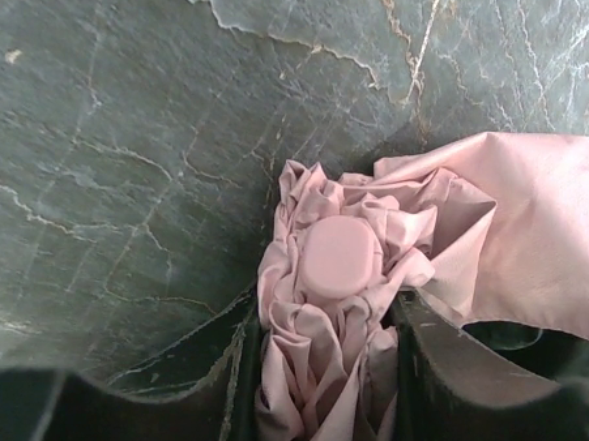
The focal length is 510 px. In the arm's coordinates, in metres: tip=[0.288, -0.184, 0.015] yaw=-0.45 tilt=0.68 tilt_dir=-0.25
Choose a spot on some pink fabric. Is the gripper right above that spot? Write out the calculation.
Pink fabric: pixel (507, 227)
Going straight down, the gripper lands at: (303, 260)
Error right in the picture ≈ 0.038 m
Error up in the picture ≈ 0.023 m
Picture right, in the arm's axes = (cos(yaw), sin(yaw)) = (cos(-0.45), sin(-0.45)) = (0.900, -0.435)
Picture up, in the arm's axes = (-sin(yaw), cos(yaw)) = (0.435, 0.900)
Move = error right × picture right + error up × picture up = 0.038 × (0.900, -0.435) + 0.023 × (0.435, 0.900) = (0.044, 0.004) m
Target = tip + move = (0.288, -0.184) + (0.044, 0.004) = (0.332, -0.180) m
Distance to move = √(0.044² + 0.004²) = 0.044 m
Lined up (within 0.02 m)? 0.044 ≥ 0.02, so no
